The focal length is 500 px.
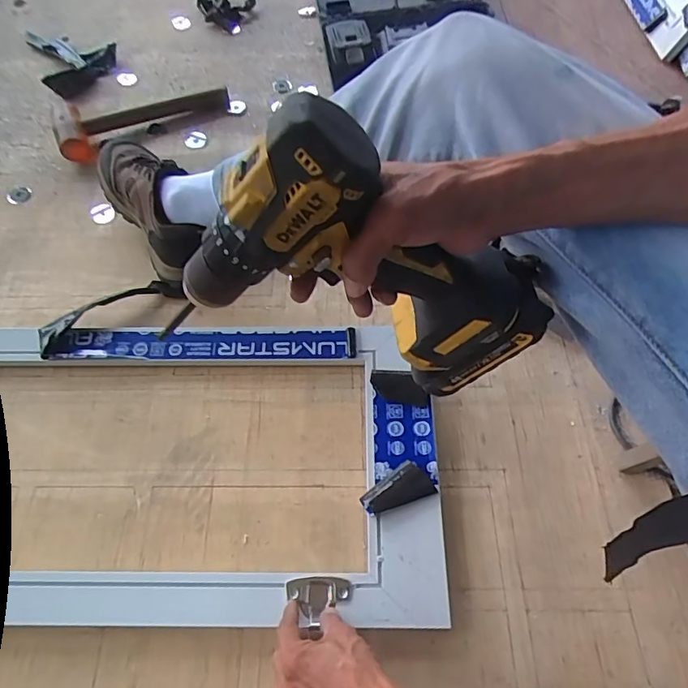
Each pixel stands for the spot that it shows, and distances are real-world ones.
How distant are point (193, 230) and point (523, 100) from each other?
1.357 feet

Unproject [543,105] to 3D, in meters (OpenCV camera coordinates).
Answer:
(0.141, -0.169, 0.352)

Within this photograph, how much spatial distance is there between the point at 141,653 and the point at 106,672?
0.034 meters

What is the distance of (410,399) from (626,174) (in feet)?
1.124

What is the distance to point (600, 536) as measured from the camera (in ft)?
1.709

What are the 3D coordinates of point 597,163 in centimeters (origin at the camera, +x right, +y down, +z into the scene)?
(14.4, -10.2, 28.3)

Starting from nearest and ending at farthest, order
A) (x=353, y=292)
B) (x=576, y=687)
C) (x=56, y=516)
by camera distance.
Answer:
(x=353, y=292)
(x=576, y=687)
(x=56, y=516)

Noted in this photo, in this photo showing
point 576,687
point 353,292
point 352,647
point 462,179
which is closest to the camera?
point 462,179

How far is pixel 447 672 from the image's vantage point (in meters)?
0.468

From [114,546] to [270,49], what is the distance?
2.875 ft

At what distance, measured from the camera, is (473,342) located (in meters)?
0.349

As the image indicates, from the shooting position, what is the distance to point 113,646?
0.476 metres

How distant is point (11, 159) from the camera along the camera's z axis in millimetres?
808

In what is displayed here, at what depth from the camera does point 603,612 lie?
1.596 ft

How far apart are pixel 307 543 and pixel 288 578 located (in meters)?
0.041

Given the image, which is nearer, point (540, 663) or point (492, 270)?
point (492, 270)

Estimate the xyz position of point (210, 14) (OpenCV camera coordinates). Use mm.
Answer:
(-262, -647, 976)

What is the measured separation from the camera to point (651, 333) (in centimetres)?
30.0

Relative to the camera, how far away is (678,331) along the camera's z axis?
0.962 feet

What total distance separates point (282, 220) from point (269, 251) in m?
0.024

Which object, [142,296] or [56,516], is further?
[142,296]

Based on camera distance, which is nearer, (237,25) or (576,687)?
(576,687)

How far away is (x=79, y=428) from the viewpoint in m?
0.589
